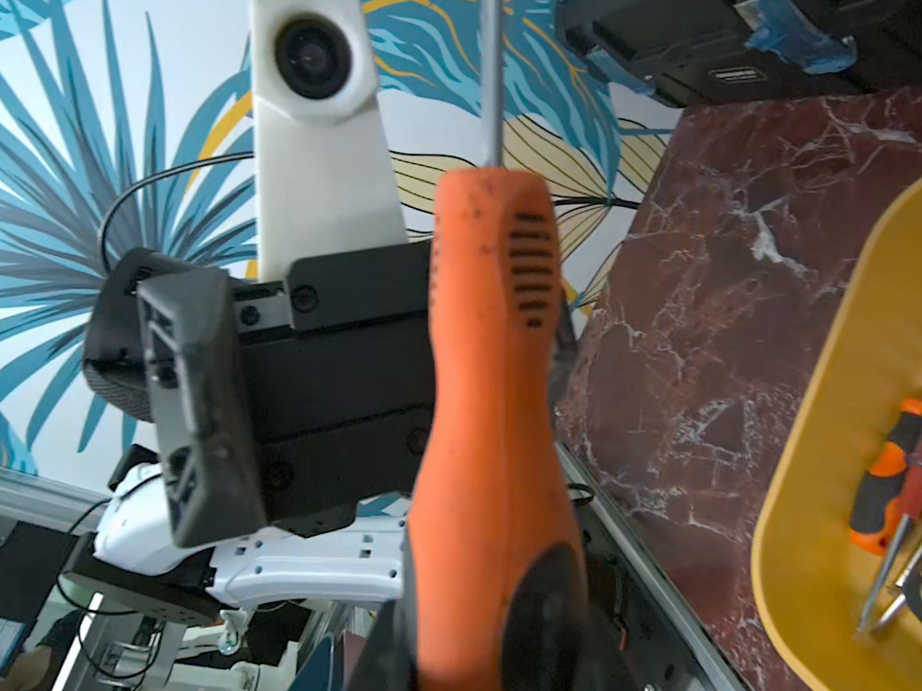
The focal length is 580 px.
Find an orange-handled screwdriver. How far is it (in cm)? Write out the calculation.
Position in the image: (495, 576)
Opposite edges: (413, 500), (566, 493)
Size in the image = sqrt((566 - 413)**2 + (500 - 493)**2) = 153 px
Real size ~ 2.1 cm
Distance from the camera = focal length * real size / size in the image = 580 * 2.1 / 153 = 8.0 cm
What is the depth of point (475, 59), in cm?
65.8
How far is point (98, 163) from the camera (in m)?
0.587
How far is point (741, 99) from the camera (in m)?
0.564
